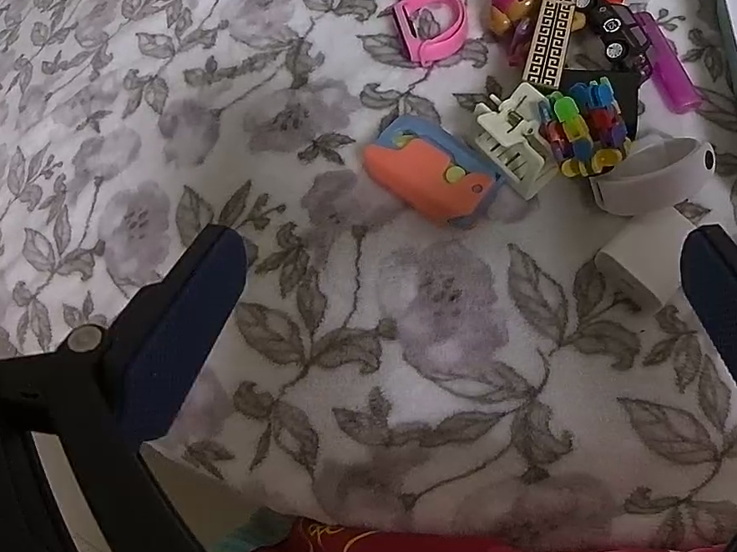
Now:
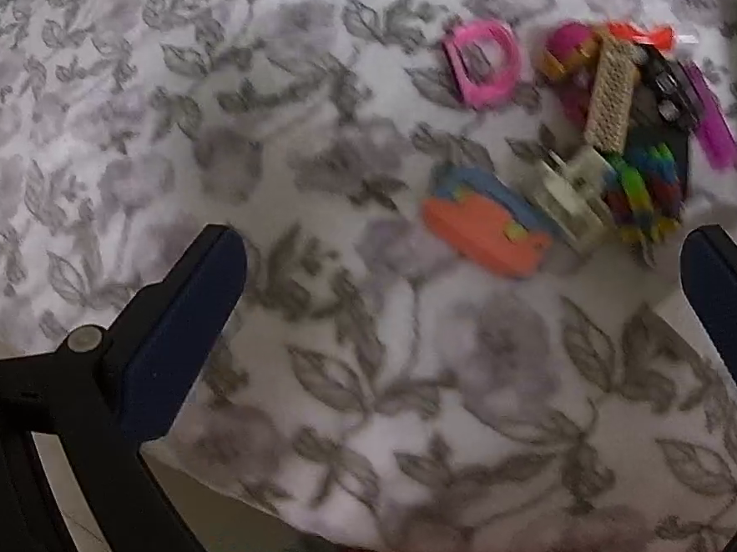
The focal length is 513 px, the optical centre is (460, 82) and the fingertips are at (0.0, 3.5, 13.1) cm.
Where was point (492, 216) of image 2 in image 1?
[432, 160]
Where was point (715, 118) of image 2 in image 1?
[670, 62]
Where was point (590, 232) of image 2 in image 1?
[532, 172]
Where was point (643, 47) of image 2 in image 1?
out of view
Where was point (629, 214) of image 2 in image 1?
[568, 147]
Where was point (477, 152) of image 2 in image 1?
[424, 105]
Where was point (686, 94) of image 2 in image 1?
[632, 33]
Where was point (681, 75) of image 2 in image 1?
[629, 18]
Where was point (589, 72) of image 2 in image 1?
[531, 20]
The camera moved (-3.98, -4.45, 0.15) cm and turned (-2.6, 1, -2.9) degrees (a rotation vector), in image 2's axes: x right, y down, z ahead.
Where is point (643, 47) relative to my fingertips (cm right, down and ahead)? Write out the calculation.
Match in image 1: out of view, so can't triangulate
Depth ≈ 32.0 cm
Right of the camera ≈ 11.9 cm
Down from the camera ≈ -2.3 cm
From the fingertips = (right, down, depth) - fingertips = (11.9, -2.3, 32.0) - (0.0, 3.5, 13.1) = (11.9, -5.8, 18.9) cm
Between the fingers? no
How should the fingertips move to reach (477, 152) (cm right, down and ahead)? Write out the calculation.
Match in image 1: (424, 105)
Lens distortion: small
With the camera's turn undone = (424, 105) rotated by (2.6, -1, 2.9) degrees = (415, 80)
Disparity in y = 80 - 152 = -72 px
Pixels from centre = 80 - 82 = -2 px
Depth = (focal length · move down - pixels from centre · move ahead) / disparity = (513 · (-4.45) - (-2) · 0.15) / (-72) = (-2282.85 - (-0.3)) / (-72) = -2282.55 / (-72) = 31.7 cm
Right of the camera = (x - centre x) · depth / focal length = (477 - 460) · 31.7 / 513 = 1.1 cm
Down from the camera = (y - centre y) · depth / focal length = (152 - 82) · 31.7 / 513 = 4.3 cm
From the fingertips = (right, down, depth) - fingertips = (1.1, 4.3, 31.7) - (0.0, 3.5, 13.1) = (1.1, 0.8, 18.6) cm
Between the fingers? no
